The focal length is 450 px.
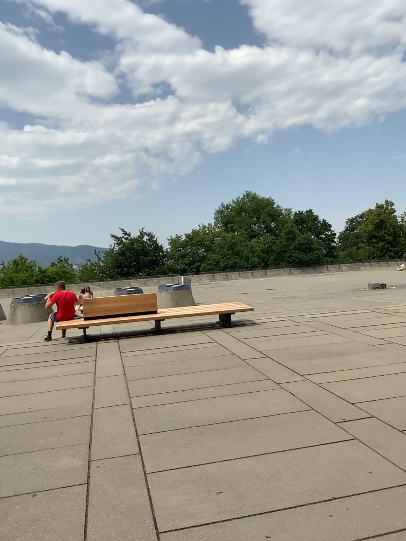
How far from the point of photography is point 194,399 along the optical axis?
15.6ft

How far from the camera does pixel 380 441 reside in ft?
11.3

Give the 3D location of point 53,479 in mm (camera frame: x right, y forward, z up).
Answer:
(-1068, 3188, -1492)

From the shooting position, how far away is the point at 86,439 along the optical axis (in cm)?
387

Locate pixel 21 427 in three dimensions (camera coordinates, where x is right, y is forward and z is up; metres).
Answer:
(-1.71, 4.22, -1.48)

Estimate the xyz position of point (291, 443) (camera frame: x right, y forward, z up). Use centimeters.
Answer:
(69, 353, -137)

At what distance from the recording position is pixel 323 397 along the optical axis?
14.9 feet

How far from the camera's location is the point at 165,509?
274cm

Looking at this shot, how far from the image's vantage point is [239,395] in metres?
4.80

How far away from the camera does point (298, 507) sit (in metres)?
2.67

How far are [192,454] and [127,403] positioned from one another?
1513mm

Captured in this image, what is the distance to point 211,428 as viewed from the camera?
3.93 meters

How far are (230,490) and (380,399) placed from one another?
2.13 meters

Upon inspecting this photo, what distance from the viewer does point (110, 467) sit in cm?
334
